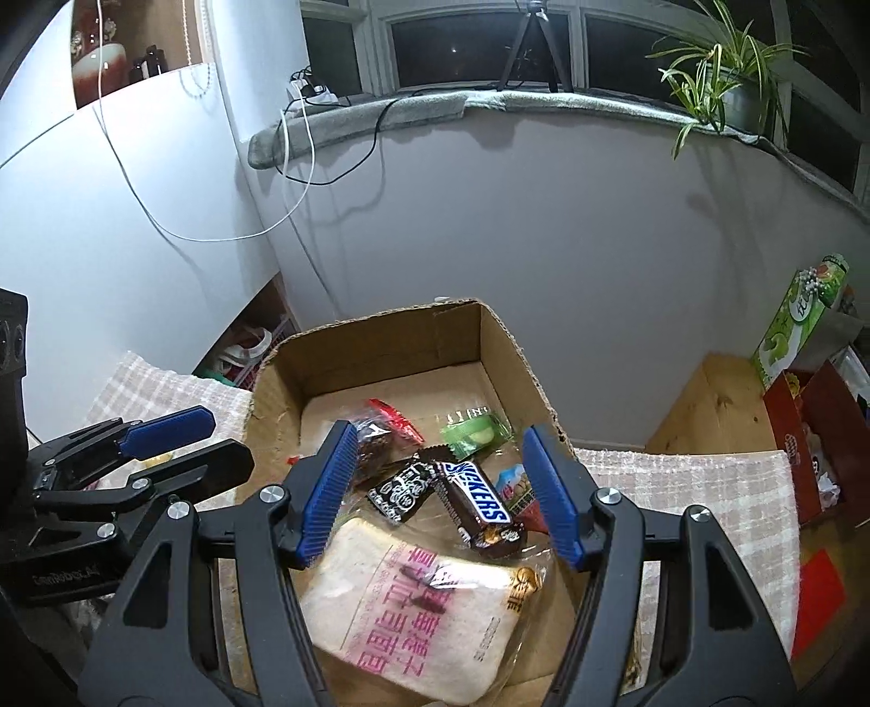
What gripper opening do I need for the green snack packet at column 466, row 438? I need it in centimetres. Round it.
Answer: 2 centimetres
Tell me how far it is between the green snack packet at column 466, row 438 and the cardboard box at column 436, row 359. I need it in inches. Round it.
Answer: 3 inches
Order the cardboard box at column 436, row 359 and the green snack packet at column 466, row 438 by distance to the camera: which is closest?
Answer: the green snack packet
